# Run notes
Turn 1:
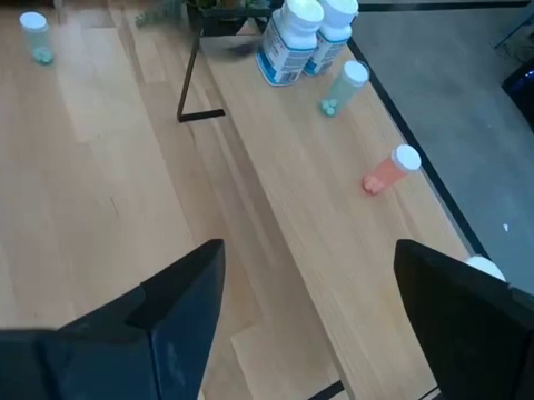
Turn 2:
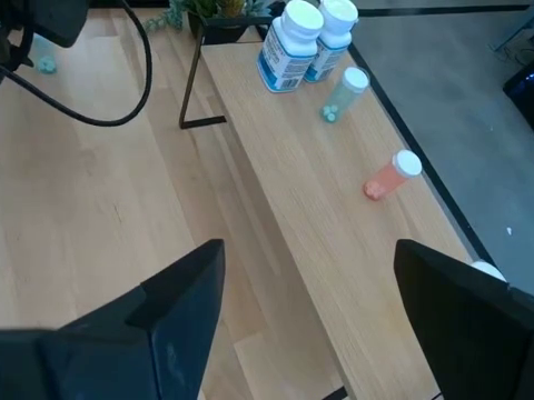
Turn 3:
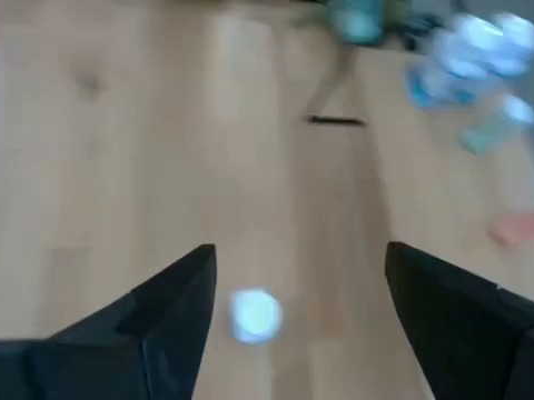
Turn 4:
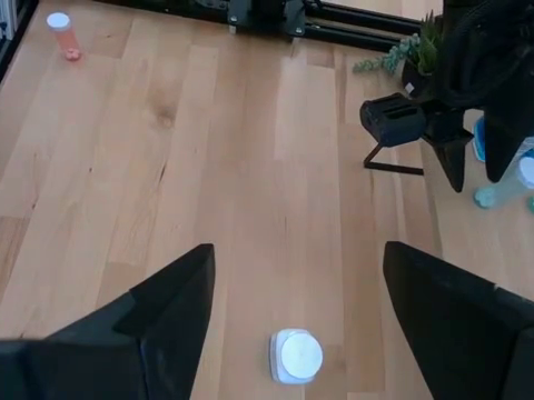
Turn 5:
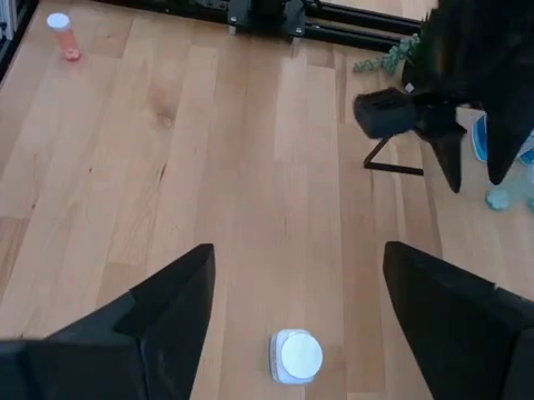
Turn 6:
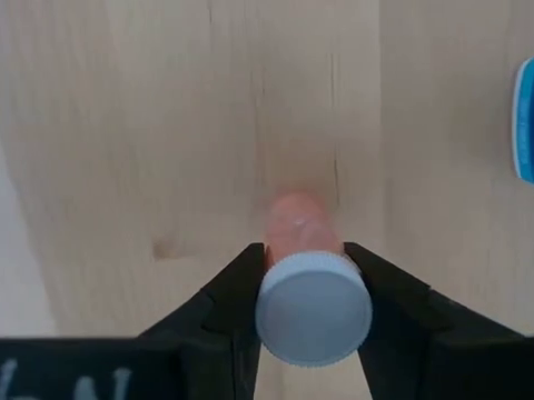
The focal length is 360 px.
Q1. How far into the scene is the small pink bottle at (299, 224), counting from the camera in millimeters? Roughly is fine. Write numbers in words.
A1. one hundred nineteen millimetres

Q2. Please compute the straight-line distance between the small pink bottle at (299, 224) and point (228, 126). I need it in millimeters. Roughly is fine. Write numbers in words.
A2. forty-six millimetres

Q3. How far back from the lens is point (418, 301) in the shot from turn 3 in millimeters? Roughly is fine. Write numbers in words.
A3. ninety millimetres

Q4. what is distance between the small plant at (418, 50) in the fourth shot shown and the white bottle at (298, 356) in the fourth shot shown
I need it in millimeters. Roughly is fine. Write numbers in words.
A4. four hundred sixty-four millimetres

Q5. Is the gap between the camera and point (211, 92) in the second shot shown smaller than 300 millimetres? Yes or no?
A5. no

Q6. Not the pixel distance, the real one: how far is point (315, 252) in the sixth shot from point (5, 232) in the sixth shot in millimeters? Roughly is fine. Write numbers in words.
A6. one hundred thirty millimetres

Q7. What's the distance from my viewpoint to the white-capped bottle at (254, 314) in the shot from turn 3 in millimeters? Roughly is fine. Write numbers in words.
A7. three hundred twenty-seven millimetres

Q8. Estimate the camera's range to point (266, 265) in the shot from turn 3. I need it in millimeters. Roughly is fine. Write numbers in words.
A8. four hundred thirty-two millimetres

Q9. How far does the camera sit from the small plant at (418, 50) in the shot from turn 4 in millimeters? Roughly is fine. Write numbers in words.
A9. five hundred thirty millimetres

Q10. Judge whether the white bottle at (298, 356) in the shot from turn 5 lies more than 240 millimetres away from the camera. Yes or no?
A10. yes

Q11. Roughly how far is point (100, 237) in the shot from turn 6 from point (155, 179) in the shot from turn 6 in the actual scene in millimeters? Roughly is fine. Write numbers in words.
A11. thirty-four millimetres

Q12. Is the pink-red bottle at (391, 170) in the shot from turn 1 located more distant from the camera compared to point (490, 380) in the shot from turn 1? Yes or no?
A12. yes

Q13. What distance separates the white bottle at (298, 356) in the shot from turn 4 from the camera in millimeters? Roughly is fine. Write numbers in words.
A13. three hundred twenty-five millimetres

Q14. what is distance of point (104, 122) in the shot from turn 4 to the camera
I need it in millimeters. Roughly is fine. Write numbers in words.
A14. four hundred eighty-seven millimetres

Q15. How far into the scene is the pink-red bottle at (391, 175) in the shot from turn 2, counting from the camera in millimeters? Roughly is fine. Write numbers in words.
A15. three hundred thirty-five millimetres

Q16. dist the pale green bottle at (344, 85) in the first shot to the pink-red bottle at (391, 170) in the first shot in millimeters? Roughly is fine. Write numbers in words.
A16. ninety-eight millimetres

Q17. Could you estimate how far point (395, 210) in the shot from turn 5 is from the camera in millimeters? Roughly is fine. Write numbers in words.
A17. five hundred one millimetres

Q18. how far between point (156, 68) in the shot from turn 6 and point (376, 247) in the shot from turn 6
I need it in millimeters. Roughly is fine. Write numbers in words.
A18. one hundred ten millimetres

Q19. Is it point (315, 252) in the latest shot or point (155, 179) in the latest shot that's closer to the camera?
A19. point (315, 252) in the latest shot

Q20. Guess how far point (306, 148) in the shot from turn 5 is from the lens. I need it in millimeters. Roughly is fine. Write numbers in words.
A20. five hundred twenty-one millimetres

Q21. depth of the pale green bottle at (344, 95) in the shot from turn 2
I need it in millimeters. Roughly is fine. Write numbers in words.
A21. three hundred sixty millimetres

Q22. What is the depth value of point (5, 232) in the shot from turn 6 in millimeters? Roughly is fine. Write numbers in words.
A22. one hundred forty-three millimetres

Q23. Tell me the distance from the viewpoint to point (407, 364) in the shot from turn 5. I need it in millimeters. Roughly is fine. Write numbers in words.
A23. four hundred nineteen millimetres

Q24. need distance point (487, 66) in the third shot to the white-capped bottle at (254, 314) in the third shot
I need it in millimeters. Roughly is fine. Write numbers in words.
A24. three hundred twenty-four millimetres

